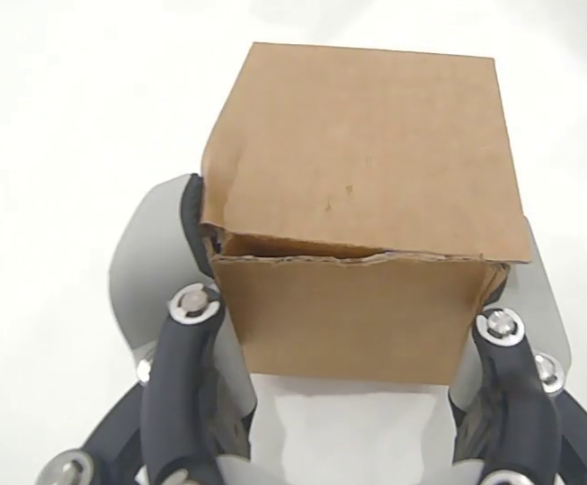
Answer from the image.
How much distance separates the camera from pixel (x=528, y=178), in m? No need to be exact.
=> around 0.21 m
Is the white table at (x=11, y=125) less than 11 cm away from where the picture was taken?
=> no
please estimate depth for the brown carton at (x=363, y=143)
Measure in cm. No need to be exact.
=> around 11 cm
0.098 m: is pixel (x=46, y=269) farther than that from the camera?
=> yes
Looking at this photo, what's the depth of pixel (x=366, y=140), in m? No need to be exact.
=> around 0.11 m
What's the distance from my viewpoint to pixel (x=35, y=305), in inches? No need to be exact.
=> around 8 in
